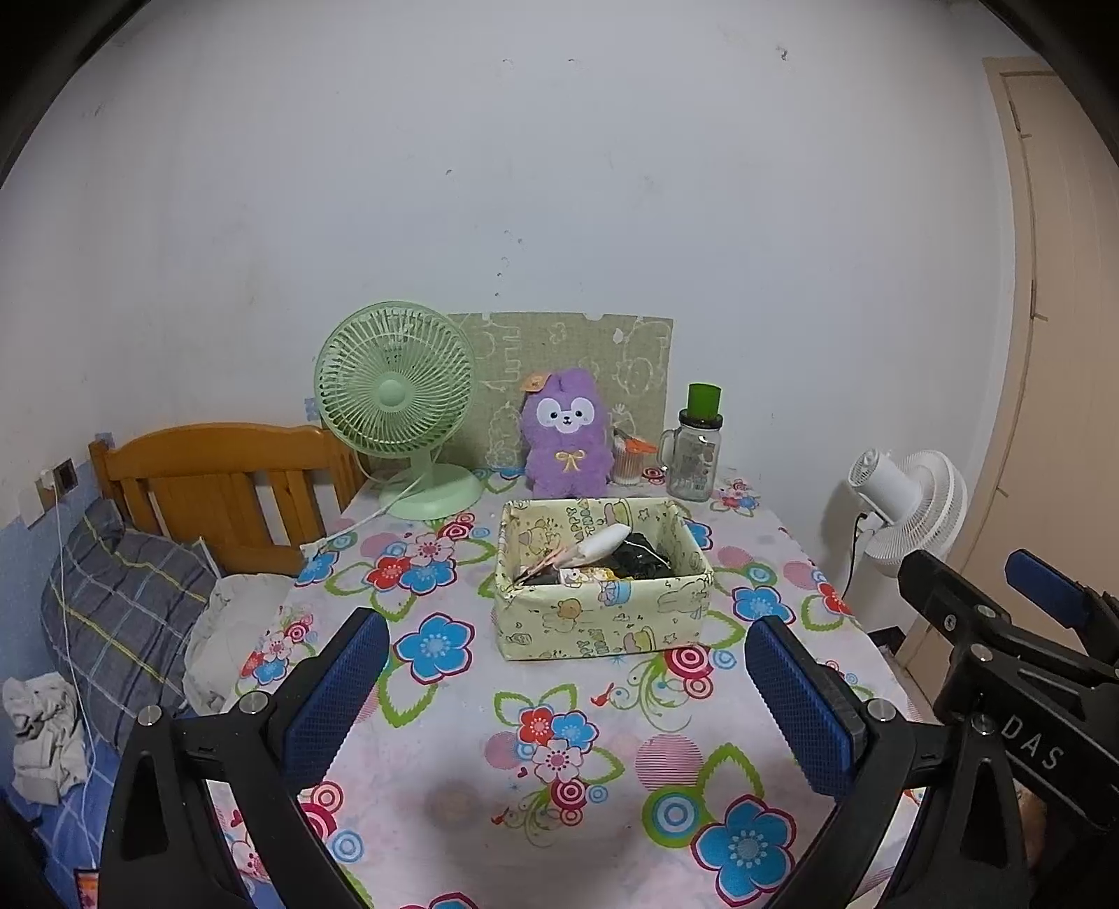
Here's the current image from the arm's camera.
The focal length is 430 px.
<question>Suppose the arm on whichever side of the frame is closer handles the wooden bed headboard seen at (200,468). Is that the right-side arm? Format: JSON</question>
<answer>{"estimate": "no"}</answer>
<question>To make space for a caption beside the green lid, away from the light green round fan seen at (394,370), should the image be padded on the right or left edge? Format: JSON</question>
<answer>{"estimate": "right"}</answer>
<question>Which way should I slide the picture under the crop box to centre the white fan seen at (918,496), left or right? Format: JSON</question>
<answer>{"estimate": "left"}</answer>
<question>With x increasing to the right across the image, is the x-coordinate of the light green round fan seen at (394,370) less than that of the green lid? Format: JSON</question>
<answer>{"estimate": "yes"}</answer>
